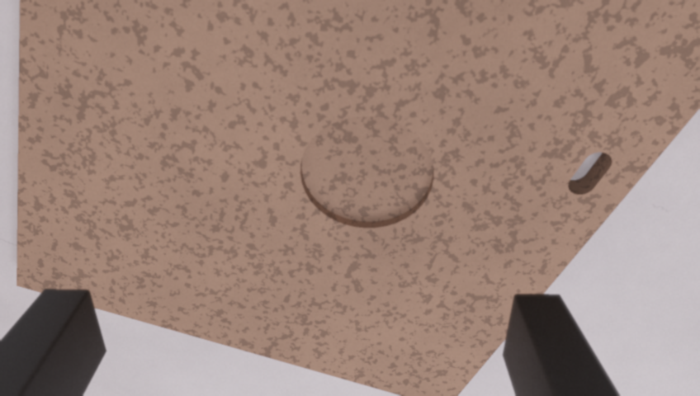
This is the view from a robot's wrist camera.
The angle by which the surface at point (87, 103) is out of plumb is 90 degrees.
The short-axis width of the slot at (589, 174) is 0.9 cm.
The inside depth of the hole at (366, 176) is 0.4 cm.
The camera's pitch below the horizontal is 54 degrees.
